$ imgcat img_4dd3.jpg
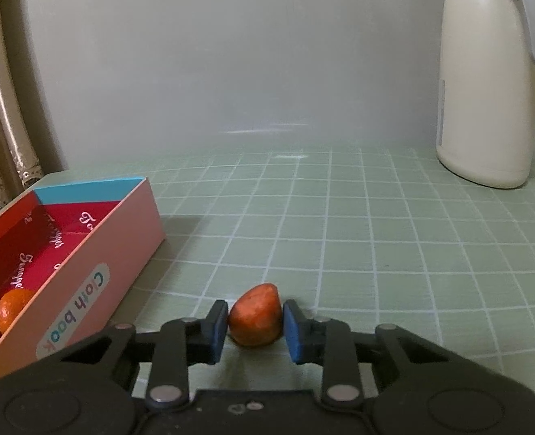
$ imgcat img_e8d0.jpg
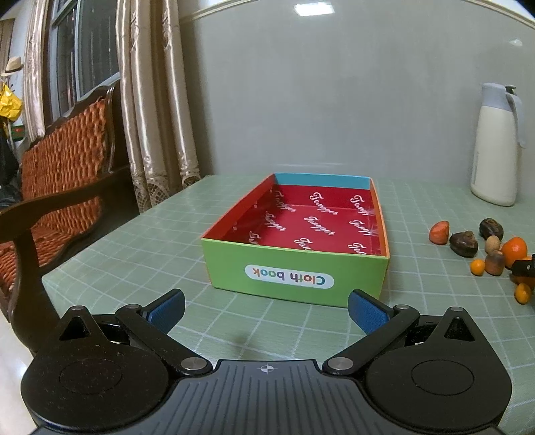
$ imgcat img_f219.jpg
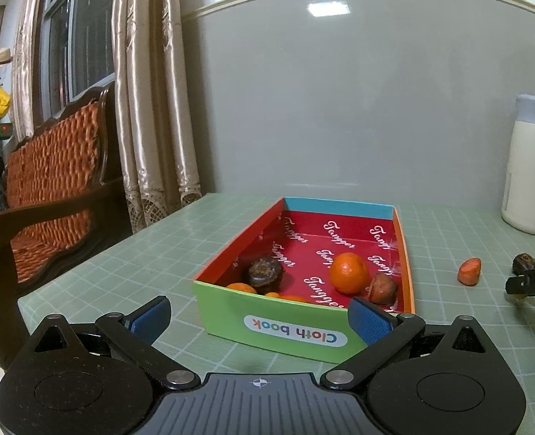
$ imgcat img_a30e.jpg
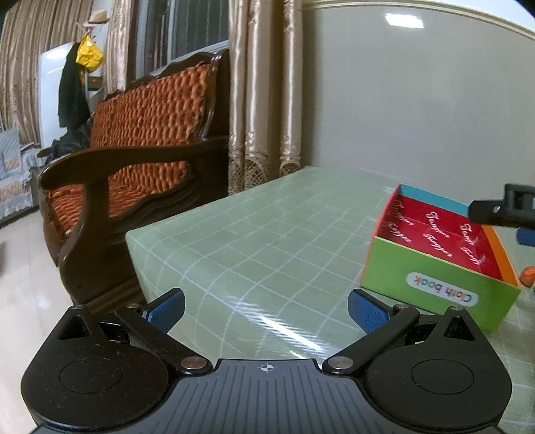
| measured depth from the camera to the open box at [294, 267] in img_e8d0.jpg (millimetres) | 208 |
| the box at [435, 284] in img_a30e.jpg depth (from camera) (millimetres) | 188 |
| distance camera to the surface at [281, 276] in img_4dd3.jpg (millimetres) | 201 |
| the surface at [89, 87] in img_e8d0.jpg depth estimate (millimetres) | 1022 |
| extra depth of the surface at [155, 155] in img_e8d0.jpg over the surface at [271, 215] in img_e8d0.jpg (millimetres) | 243 |
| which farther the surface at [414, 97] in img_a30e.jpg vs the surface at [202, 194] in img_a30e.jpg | surface at [202, 194] in img_a30e.jpg |
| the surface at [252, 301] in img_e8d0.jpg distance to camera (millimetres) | 232 |
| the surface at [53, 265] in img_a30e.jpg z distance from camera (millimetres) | 537 |
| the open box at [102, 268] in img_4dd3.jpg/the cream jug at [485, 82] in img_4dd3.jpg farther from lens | cream jug |
